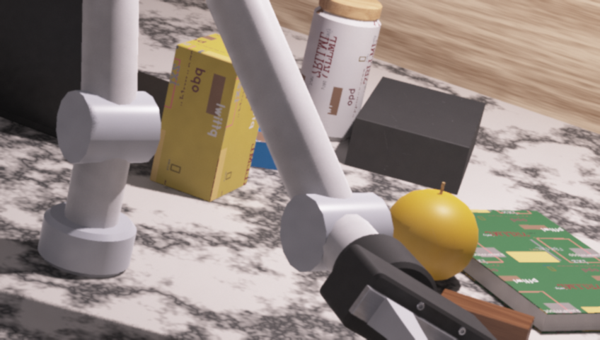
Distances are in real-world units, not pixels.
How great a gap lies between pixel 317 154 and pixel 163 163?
1.112 feet

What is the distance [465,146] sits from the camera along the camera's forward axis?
1.60 m

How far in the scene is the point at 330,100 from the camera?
1.68 metres

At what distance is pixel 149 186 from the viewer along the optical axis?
1453 millimetres

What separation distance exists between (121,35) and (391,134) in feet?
1.51

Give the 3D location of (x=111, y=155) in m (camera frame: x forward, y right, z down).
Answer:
(1.217, -0.138, -0.011)

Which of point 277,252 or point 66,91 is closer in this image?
point 277,252

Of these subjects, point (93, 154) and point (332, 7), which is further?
point (332, 7)

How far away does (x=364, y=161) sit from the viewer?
1.63 meters

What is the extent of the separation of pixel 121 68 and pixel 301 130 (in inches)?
6.07

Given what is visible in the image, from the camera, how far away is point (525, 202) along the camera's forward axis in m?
1.65

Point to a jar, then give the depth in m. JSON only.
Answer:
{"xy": [340, 61], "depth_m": 1.666}

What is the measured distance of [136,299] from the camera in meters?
1.22

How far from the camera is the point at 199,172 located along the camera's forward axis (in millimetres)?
1446

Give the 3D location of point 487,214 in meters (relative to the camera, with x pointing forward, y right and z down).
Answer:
(1.526, 0.172, 0.040)

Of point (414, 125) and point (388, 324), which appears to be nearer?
point (388, 324)

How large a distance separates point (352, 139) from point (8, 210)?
413mm

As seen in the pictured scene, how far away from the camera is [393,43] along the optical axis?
2057 millimetres
